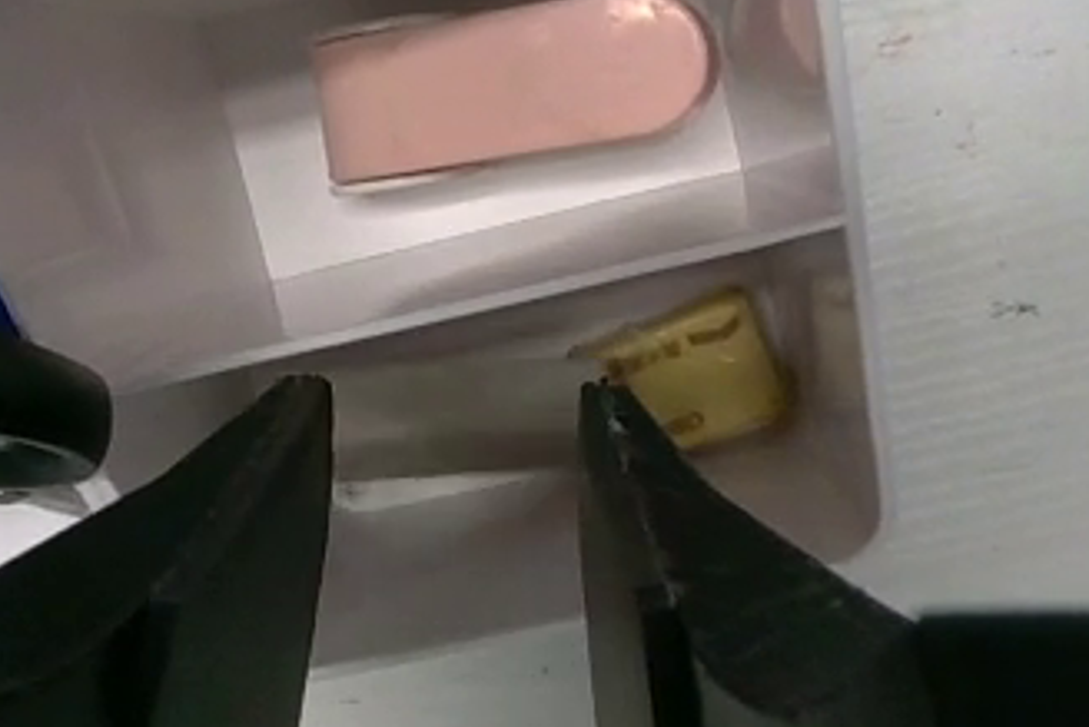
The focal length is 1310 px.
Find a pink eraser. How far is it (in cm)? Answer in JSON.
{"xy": [605, 68], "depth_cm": 19.1}
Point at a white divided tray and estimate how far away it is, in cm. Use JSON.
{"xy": [14, 71], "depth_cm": 15.8}
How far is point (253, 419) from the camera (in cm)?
12.7
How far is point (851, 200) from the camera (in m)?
0.140
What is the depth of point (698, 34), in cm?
18.9
